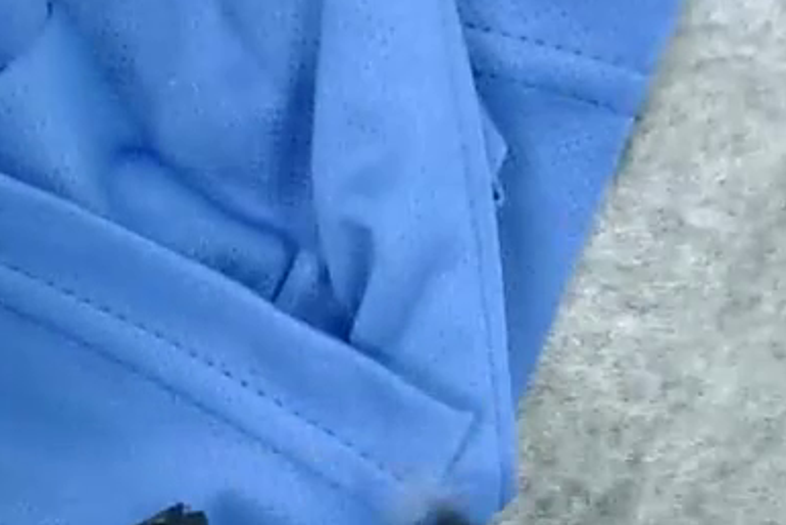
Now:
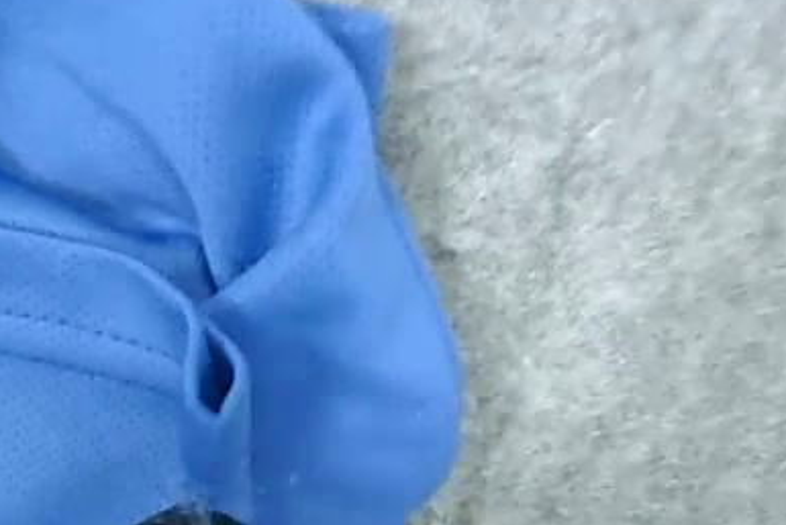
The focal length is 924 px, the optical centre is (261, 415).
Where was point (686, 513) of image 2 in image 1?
out of view
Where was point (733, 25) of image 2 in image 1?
out of view
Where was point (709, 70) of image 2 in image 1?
out of view
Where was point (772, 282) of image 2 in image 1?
out of view
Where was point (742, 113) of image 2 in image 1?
out of view
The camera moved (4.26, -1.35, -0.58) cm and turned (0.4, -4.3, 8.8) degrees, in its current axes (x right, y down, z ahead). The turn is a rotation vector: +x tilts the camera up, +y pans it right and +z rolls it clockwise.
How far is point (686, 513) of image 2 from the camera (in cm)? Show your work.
Same point in image 1: out of view, so can't triangulate
Depth by eye ≈ 17.8 cm
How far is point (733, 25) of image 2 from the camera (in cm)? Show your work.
Same point in image 1: out of view, so can't triangulate
Depth by eye ≈ 13.7 cm
